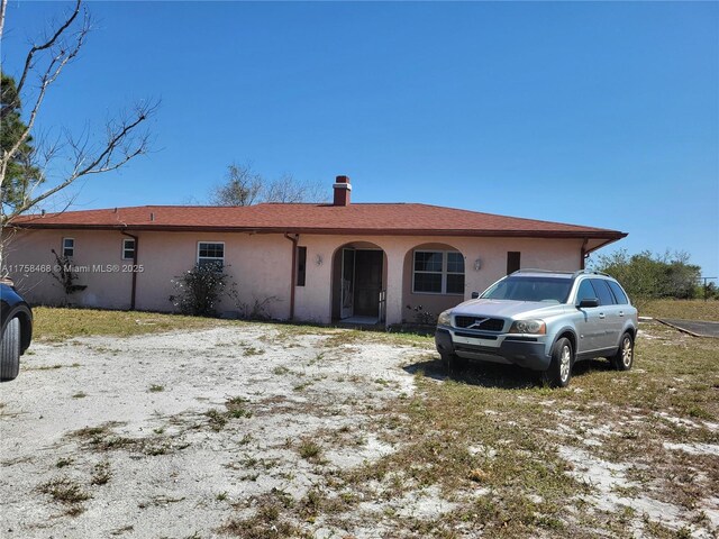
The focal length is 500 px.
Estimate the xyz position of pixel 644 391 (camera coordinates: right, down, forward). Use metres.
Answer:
(4.06, 1.74, 7.07)

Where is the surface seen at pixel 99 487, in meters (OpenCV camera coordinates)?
(-1.78, 1.49, 3.39)

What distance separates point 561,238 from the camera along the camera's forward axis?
1301 centimetres

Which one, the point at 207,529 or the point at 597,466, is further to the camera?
the point at 597,466

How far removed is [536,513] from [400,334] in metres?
9.61

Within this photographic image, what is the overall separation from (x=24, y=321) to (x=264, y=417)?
12.0 feet

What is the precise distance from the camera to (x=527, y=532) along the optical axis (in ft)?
9.78

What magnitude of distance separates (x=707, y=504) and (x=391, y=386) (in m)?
3.81

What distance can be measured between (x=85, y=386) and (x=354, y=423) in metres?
3.55

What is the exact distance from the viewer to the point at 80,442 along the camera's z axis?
4227mm

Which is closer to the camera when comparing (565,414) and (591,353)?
(565,414)

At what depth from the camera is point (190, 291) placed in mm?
15617

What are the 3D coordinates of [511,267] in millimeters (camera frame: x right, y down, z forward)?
(4220, -47, 13734)

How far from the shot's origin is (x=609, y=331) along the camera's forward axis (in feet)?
27.0

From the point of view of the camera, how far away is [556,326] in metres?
7.00

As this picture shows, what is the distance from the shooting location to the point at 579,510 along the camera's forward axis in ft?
10.9

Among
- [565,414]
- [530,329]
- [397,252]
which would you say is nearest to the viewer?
[565,414]

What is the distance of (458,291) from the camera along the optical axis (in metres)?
15.6

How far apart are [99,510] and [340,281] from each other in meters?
13.1

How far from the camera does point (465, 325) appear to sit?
737cm

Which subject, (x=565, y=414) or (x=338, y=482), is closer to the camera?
(x=338, y=482)

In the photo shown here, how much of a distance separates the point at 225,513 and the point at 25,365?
5760 mm

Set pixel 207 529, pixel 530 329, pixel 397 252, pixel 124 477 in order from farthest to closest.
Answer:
1. pixel 397 252
2. pixel 530 329
3. pixel 124 477
4. pixel 207 529
